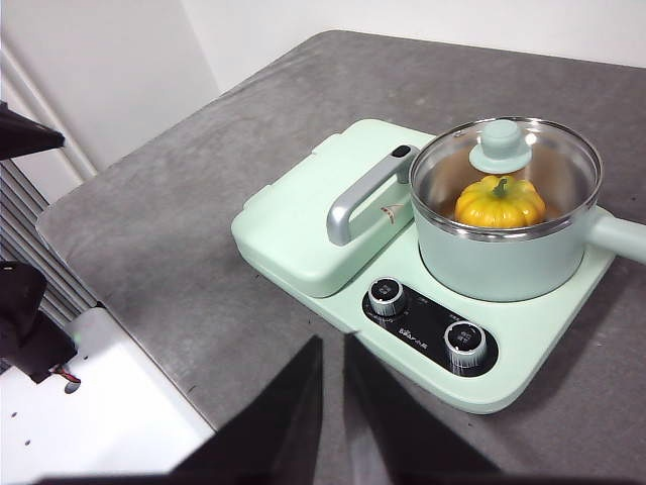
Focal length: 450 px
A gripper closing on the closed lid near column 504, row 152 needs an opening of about 3.9 inches.
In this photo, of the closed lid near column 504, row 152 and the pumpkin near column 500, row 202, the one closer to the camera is the closed lid.
